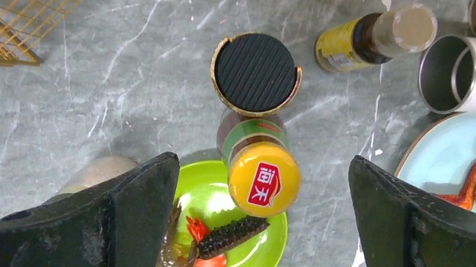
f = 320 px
1. If a laser pointer held at the small bottle @ 359,44 put its dot on the cap @ 263,170, in which direction across the image was it shining, left or right?
left
2. If a card slides sideways across the lens and the cap @ 263,170 is still visible after the small bottle @ 359,44 is hidden, which side did the card come from, right or left?
right
